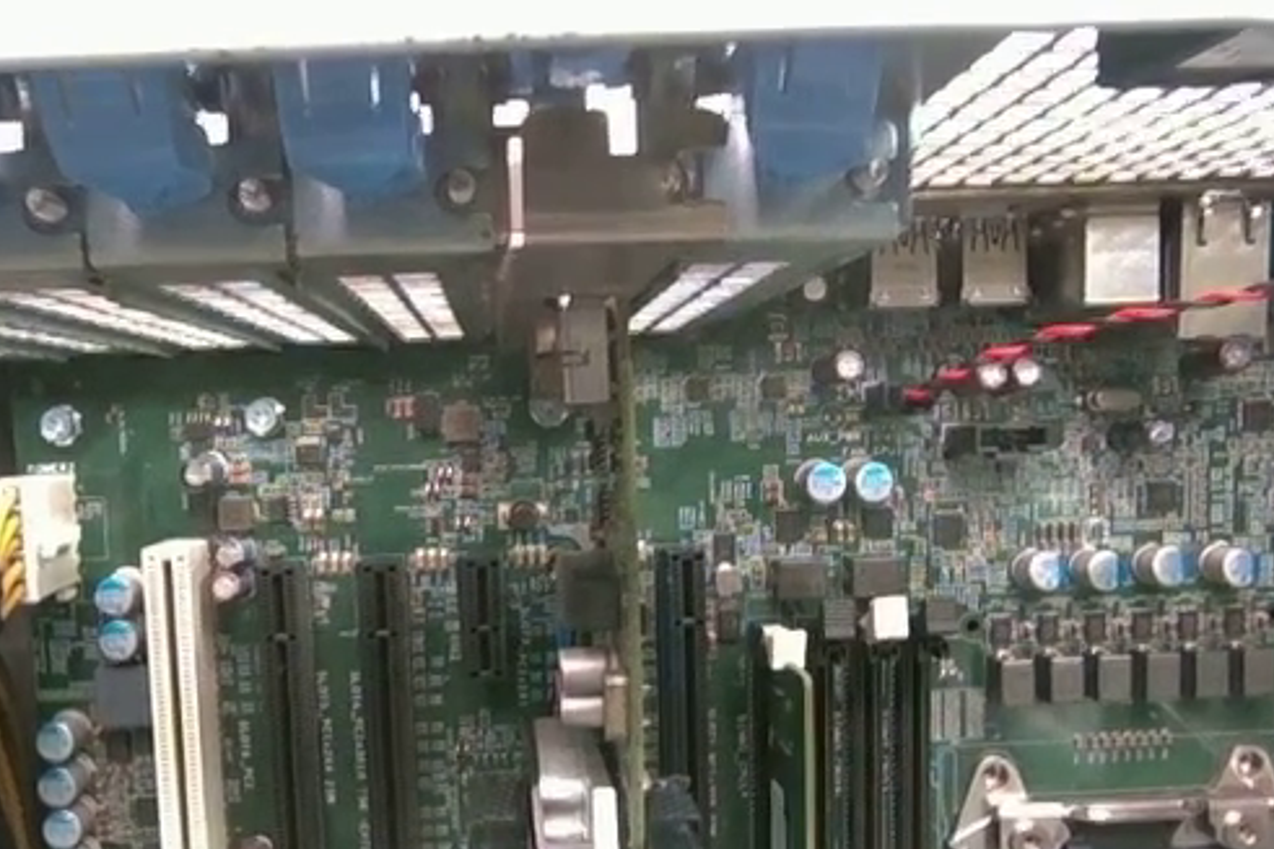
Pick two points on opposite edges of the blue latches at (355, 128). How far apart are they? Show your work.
Real span ≈ 1.2 cm
Opposite edges: (284, 139), (418, 120)
Span in pixels = √((418 - 284)² + (139 - 120)²) = 135 px
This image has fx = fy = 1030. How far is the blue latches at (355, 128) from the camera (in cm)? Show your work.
Distance from the camera = focal length · real span / span in pixels = 1030 · 1.2 / 135 = 9.2 cm
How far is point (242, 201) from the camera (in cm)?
10.0
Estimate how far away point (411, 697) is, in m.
0.21
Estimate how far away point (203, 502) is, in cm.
21.2
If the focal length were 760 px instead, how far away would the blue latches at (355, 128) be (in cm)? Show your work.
Distance from the camera = focal length · real span / span in pixels = 760 · 1.2 / 135 = 6.8 cm
